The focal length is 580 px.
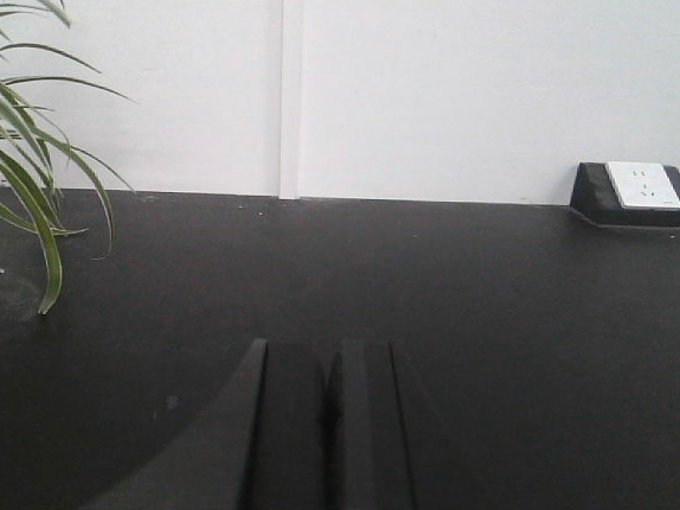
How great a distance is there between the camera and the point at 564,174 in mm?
879

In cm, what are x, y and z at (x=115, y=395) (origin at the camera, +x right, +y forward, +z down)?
(-15.3, 40.4, 9.6)

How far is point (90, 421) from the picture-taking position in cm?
37.7

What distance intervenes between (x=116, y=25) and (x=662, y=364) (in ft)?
2.37

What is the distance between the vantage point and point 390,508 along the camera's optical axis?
0.07 meters

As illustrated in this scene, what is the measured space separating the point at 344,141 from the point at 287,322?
39.1 cm

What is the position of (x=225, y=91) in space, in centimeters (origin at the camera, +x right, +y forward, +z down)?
(-15.6, 79.0, -22.3)

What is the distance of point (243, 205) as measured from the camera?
0.80 meters

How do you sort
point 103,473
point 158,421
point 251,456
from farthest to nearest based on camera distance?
point 158,421 → point 103,473 → point 251,456

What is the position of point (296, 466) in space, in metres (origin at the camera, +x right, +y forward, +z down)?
(-0.006, 0.084, 0.030)

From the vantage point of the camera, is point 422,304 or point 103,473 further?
point 422,304

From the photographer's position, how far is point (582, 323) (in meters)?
0.54

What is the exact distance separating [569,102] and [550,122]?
0.121 feet

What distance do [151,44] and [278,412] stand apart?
767 millimetres

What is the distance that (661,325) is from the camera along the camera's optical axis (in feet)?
1.81

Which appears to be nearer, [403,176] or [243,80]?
[243,80]

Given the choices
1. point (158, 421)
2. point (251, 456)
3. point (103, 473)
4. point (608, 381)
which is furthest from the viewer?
point (608, 381)

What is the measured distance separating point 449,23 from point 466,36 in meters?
0.03

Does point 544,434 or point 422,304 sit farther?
point 422,304

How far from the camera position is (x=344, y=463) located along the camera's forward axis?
0.08 m

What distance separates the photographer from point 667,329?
54.4cm

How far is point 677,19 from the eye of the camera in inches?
31.68

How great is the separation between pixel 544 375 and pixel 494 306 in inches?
4.48
